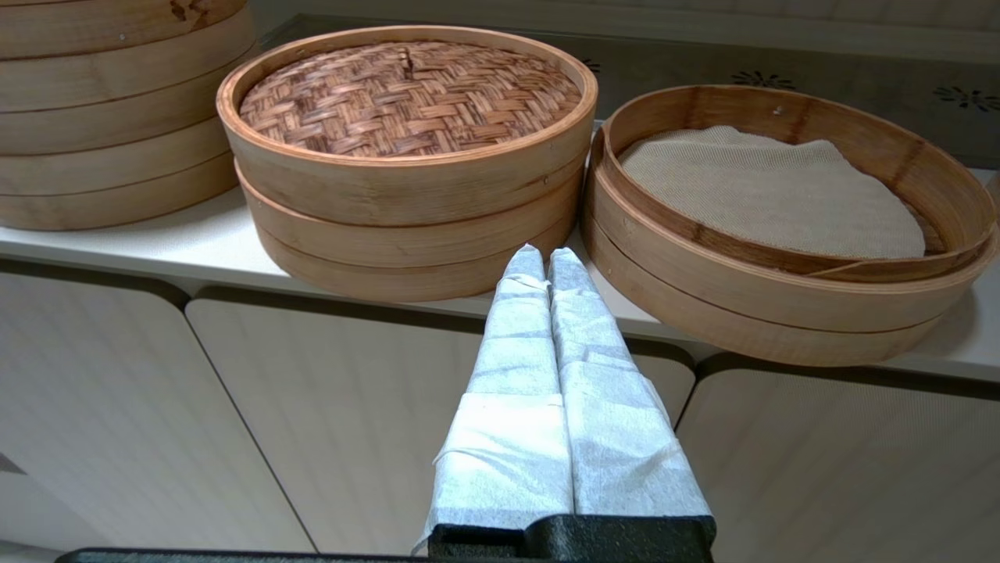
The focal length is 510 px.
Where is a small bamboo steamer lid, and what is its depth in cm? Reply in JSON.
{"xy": [435, 188], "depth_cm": 28.4}
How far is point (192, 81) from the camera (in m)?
0.376
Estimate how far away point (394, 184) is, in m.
0.277
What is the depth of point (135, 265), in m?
0.374
